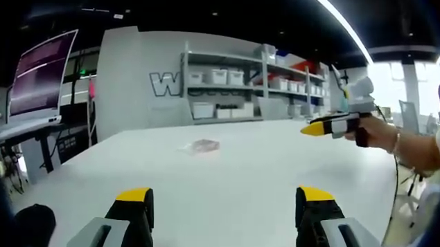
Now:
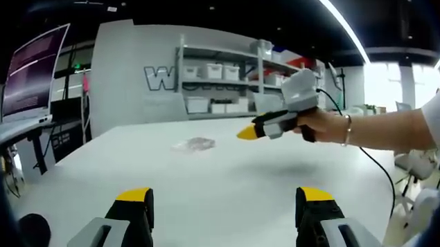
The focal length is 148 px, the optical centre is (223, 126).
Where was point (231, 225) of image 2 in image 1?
[233, 217]
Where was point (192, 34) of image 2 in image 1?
[196, 40]
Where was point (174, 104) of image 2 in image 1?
[179, 109]
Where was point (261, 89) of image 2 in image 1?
[266, 93]
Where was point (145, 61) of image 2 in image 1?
[151, 67]
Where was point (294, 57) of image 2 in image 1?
[298, 61]
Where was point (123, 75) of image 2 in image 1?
[129, 81]
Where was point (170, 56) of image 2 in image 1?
[175, 62]
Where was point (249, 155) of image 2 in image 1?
[252, 155]
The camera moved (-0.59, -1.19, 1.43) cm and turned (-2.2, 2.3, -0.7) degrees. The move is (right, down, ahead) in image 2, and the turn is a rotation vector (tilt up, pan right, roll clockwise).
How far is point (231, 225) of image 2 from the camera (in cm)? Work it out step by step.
Same point in image 1: (233, 217)
Lens distortion: too large to triangulate
Depth by eye ≈ 14.4 cm
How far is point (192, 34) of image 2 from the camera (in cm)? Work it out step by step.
Same point in image 1: (196, 40)
Lens distortion: too large to triangulate
Depth by eye ≈ 269.5 cm
